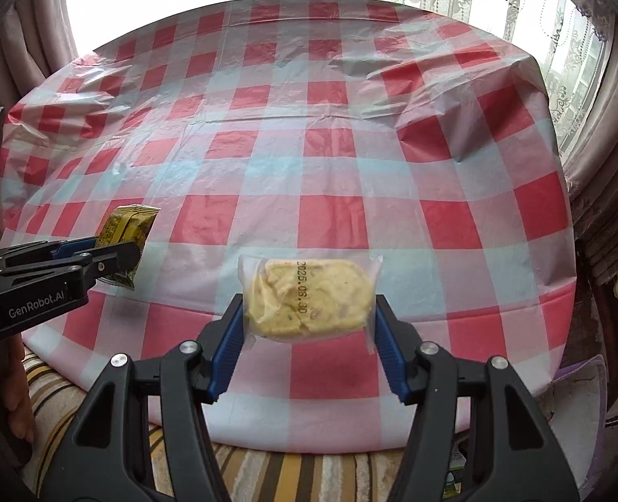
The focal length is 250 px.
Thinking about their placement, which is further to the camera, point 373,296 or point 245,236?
point 245,236

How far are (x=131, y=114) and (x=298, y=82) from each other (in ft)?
1.043

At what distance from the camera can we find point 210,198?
0.221m

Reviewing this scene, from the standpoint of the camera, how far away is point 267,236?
20.0 cm

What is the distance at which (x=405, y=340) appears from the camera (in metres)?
0.084

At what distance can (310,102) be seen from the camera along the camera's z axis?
298 mm

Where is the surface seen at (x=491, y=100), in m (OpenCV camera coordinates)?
(0.196, -0.157, 0.179)

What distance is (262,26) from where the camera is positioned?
1.040 feet

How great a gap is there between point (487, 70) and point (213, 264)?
13.42 inches

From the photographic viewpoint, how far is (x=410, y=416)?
126 millimetres

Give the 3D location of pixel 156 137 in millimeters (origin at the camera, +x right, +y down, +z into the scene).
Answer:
(-220, -159, 285)

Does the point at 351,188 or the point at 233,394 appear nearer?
the point at 233,394

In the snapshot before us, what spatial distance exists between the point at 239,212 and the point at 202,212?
0.118ft

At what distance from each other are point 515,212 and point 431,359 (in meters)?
0.213

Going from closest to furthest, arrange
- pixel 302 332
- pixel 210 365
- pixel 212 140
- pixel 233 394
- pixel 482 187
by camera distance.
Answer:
1. pixel 210 365
2. pixel 302 332
3. pixel 233 394
4. pixel 482 187
5. pixel 212 140

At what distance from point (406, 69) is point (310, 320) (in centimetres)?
34.1

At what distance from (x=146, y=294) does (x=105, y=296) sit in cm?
5.0

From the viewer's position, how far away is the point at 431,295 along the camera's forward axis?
0.566ft

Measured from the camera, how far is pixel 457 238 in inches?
7.77

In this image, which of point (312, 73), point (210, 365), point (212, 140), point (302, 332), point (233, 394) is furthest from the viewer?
point (312, 73)

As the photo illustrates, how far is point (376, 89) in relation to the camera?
287 mm

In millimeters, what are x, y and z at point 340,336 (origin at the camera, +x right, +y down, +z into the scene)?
(14, 38, 106)
